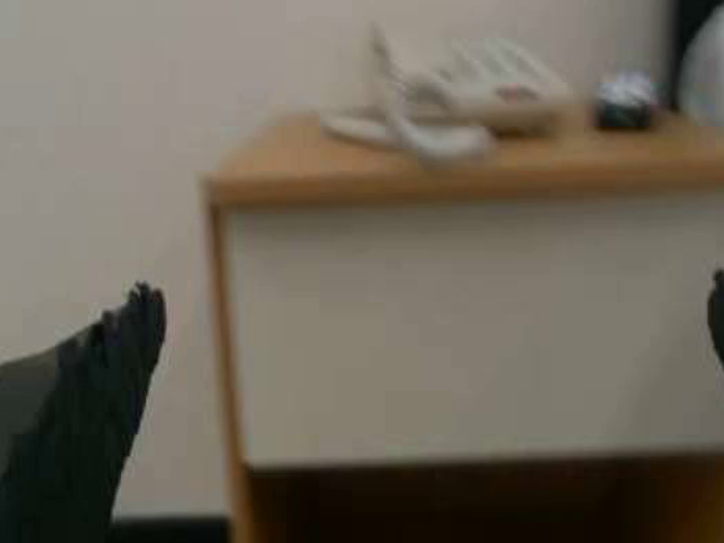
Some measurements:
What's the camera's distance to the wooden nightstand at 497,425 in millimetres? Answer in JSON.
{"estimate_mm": 462}

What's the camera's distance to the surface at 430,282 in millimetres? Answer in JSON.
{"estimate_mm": 438}

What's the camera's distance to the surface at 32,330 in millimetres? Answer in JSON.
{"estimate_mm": 816}

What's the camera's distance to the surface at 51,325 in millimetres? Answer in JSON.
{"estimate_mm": 814}

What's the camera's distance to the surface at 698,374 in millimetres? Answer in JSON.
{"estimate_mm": 442}

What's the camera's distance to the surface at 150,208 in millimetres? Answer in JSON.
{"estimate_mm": 769}

